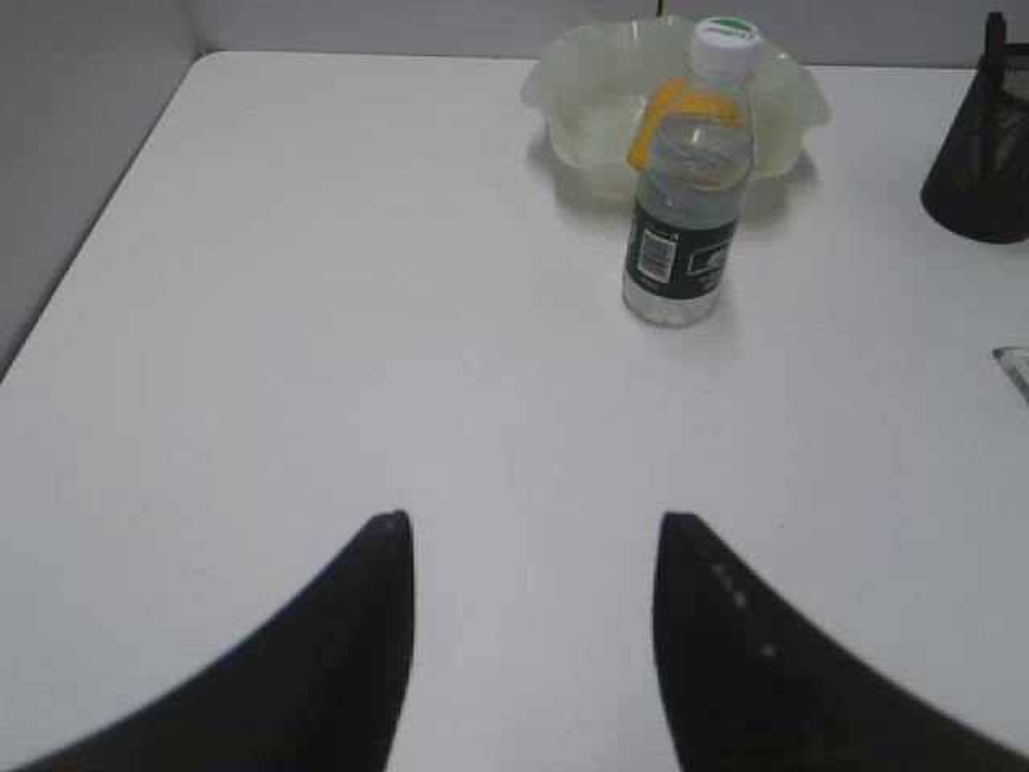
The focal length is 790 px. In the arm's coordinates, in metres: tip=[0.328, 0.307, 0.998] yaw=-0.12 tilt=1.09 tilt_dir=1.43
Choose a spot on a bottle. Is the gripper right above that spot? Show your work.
Bottle: pixel (688, 209)
Where the gripper would land: below the image
Error right in the image ≈ 0.092 m
Error up in the image ≈ 0.281 m
Image right, in the arm's axes = (cos(yaw), sin(yaw)) = (cos(-0.12), sin(-0.12)) = (0.993, -0.120)
Image up, in the arm's axes = (-sin(yaw), cos(yaw)) = (0.120, 0.993)
Move = error right × image right + error up × image up = 0.092 × (0.993, -0.120) + 0.281 × (0.120, 0.993) = (0.125, 0.268) m
Target = tip + move = (0.328, 0.307) + (0.125, 0.268) = (0.453, 0.575) m
Distance to move = √(0.125² + 0.268²) = 0.296 m
Lined up (within 0.02 m)? 0.296 ≥ 0.02, so no
